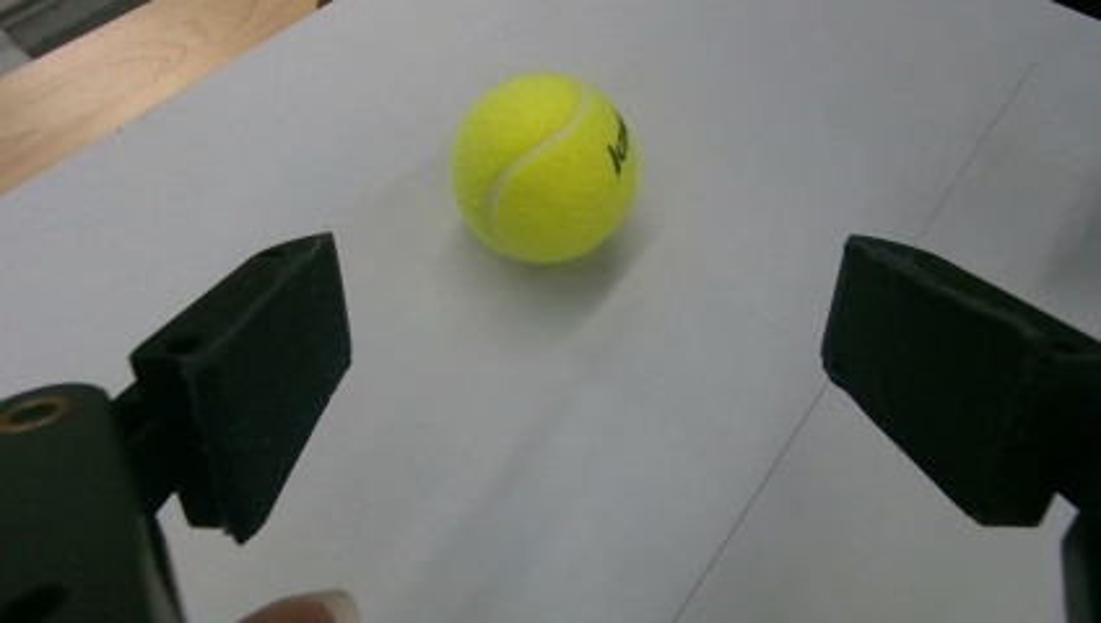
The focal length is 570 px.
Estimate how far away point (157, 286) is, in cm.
21.2
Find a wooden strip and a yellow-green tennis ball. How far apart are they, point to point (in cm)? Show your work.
Wooden strip: pixel (74, 94), depth ≈ 28.8 cm
Yellow-green tennis ball: pixel (544, 162), depth ≈ 17.4 cm
Gap in the image plane ≈ 25.2 cm
Depth gap = 28.8 - 17.4 = 11.4 cm
Distance = √(gap in the image plane² + depth gap²) = √(25.2² + 11.4²) = 27.7 cm
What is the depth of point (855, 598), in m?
0.17
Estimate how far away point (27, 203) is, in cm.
22.8
